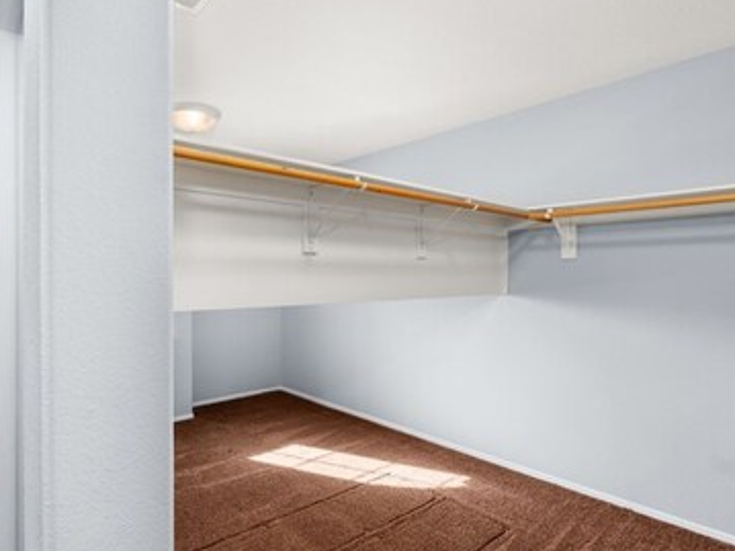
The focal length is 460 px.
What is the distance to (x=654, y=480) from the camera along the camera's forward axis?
2.83m

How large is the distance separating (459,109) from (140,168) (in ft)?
10.1

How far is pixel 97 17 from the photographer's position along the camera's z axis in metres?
0.60

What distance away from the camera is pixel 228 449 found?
11.4 feet

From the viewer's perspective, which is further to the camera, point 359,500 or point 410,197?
point 359,500

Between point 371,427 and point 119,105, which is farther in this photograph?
point 371,427

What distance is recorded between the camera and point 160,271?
0.66 metres

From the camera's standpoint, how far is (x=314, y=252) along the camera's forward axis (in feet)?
7.24

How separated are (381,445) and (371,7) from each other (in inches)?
119

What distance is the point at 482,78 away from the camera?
9.50 ft

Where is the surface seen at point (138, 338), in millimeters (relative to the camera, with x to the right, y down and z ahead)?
(-345, 94, 632)

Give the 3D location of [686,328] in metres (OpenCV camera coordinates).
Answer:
(1.65, 0.29, 2.76)

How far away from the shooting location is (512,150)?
3462 mm

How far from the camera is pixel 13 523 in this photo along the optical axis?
1.59 meters

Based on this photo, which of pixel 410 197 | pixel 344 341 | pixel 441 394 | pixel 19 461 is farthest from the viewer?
pixel 344 341

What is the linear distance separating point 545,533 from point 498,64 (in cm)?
254

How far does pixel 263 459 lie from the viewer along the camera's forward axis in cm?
331

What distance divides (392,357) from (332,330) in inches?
32.8

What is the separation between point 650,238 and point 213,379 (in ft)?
13.2

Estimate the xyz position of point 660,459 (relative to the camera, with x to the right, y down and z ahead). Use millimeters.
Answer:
(1561, 1019, 2811)

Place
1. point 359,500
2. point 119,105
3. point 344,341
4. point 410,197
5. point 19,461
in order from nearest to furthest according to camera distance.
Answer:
point 119,105
point 19,461
point 410,197
point 359,500
point 344,341

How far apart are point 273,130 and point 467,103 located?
1.48 m

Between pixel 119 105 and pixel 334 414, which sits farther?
pixel 334 414
